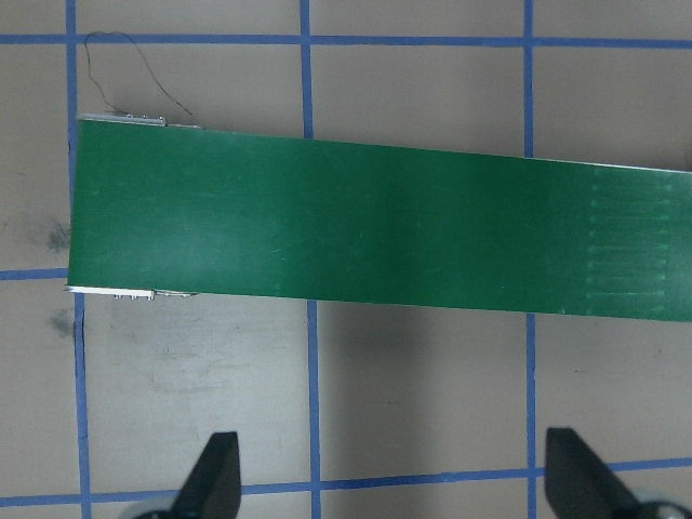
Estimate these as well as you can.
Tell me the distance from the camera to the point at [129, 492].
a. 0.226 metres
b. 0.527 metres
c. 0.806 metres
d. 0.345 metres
b
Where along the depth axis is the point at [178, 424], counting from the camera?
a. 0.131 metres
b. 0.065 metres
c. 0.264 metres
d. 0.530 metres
d
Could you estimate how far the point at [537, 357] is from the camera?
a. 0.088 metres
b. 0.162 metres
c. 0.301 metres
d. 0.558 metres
d
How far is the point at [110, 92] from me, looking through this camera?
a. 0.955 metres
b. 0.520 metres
b
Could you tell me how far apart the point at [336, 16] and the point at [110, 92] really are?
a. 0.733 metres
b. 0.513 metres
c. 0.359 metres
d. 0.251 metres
d
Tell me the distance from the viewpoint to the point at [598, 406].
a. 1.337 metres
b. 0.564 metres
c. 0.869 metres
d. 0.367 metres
b
